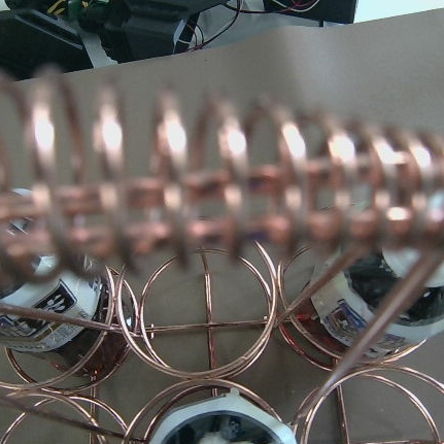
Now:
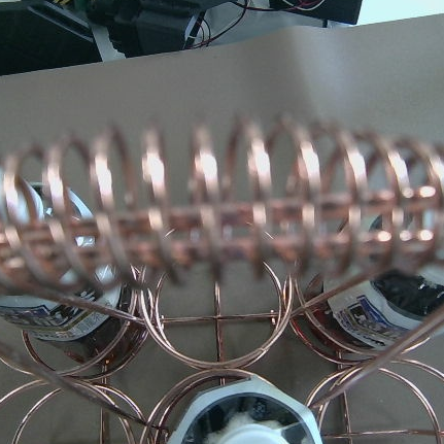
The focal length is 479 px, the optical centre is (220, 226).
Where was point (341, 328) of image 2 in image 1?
[329, 334]
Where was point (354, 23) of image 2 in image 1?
[351, 22]
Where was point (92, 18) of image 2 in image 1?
[84, 26]
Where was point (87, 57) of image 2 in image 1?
[77, 64]
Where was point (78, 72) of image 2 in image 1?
[68, 80]
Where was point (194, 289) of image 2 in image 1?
[184, 297]
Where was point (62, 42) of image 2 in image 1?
[51, 50]
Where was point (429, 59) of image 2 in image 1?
[425, 55]
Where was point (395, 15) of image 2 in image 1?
[392, 14]
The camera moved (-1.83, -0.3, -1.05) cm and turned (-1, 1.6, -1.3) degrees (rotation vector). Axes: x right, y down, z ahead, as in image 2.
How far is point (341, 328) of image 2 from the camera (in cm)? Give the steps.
Same point in image 1: (329, 334)
Lens distortion: small
With the camera's turn undone = (329, 334) rotated by (1, -1.6, 1.3) degrees = (312, 327)
Disparity in x = 312 − 341 = -29 px
Pixels from centre = 312 − 220 = 92 px
Depth = (focal length × move right − pixels from centre × move ahead) ÷ disparity = (479 × (-1.83) − 92 × (-1.05)) ÷ (-29) = (-876.57 − (-96.6)) ÷ (-29) = -779.97 ÷ (-29) = 26.9 cm
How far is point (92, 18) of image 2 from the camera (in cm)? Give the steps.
Same point in image 1: (84, 26)
Lens distortion: small
With the camera's turn undone = (84, 26) rotated by (1, -1.6, 1.3) degrees = (73, 11)
Disparity in x = 73 − 92 = -19 px
Pixels from centre = 73 − 220 = -147 px
Depth = (focal length × move right − pixels from centre × move ahead) ÷ disparity = (479 × (-1.83) − (-147) × (-1.05)) ÷ (-19) = (-876.57 − 154.35) ÷ (-19) = -1030.92 ÷ (-19) = 54.3 cm
